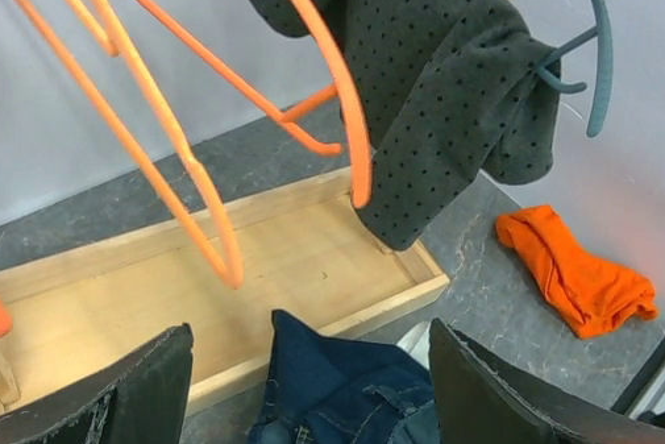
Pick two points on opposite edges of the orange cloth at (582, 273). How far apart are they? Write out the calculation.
Real span ≈ 22.6 cm
Edge pixels: (527, 208), (624, 321)
Span in the image = √((624 − 527)² + (321 − 208)²) = 149 px
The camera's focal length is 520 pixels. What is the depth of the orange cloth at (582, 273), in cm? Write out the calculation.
Depth = focal length × real span / span in the image = 520 × 22.6 / 149 = 78.9 cm
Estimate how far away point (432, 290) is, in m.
0.70
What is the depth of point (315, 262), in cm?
74.2
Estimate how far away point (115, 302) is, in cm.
64.8
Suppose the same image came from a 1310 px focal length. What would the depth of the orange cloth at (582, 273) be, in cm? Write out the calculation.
Depth = focal length × real span / span in the image = 1310 × 22.6 / 149 = 198.7 cm
